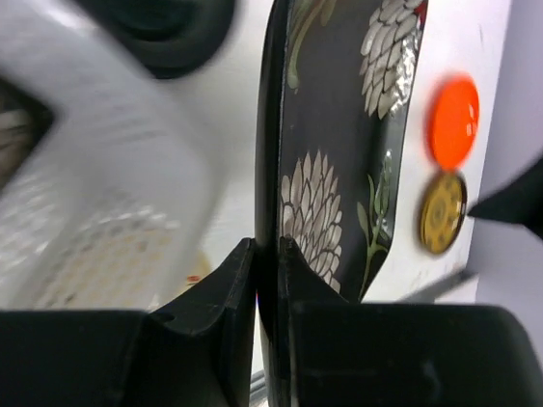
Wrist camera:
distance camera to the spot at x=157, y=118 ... 299 millimetres
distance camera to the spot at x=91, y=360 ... 32 millimetres
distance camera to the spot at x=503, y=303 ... 773 millimetres
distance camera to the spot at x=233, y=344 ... 78 millimetres
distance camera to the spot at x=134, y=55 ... 270 millimetres
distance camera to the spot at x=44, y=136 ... 250 millimetres
